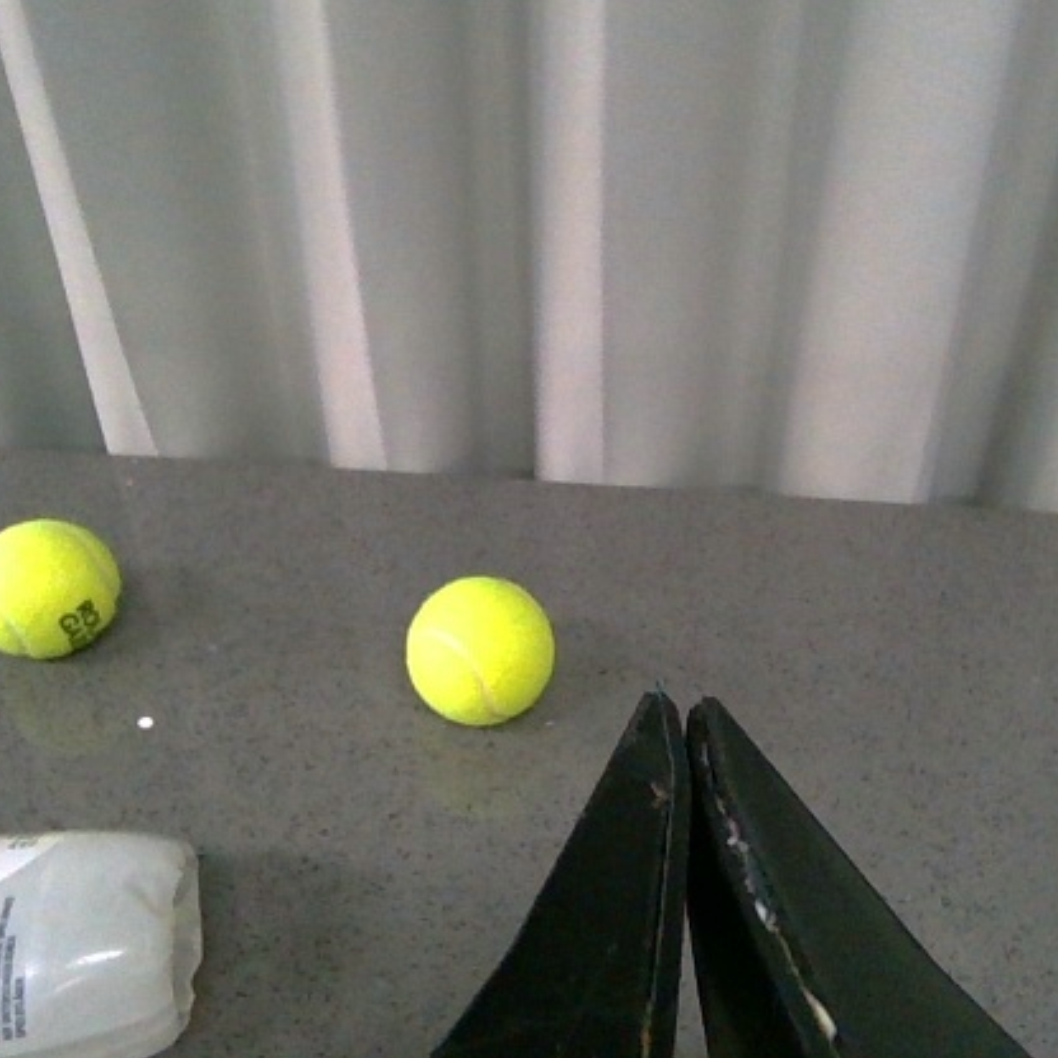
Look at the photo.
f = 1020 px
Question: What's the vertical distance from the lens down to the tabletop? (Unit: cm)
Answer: 34.3 cm

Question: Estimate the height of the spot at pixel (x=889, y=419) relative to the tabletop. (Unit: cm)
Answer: 5.8 cm

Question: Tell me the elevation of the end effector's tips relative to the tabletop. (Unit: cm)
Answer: 27.1 cm

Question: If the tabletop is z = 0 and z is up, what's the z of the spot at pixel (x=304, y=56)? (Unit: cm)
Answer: 26.0 cm

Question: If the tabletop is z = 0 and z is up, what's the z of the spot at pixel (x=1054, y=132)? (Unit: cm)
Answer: 22.7 cm

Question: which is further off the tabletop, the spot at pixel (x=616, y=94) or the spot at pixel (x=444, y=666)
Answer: the spot at pixel (x=616, y=94)

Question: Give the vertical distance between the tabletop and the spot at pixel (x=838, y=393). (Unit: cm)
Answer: 7.2 cm

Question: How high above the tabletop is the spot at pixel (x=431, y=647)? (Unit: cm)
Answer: 5.0 cm

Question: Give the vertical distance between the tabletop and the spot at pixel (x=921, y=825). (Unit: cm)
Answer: 0.0 cm

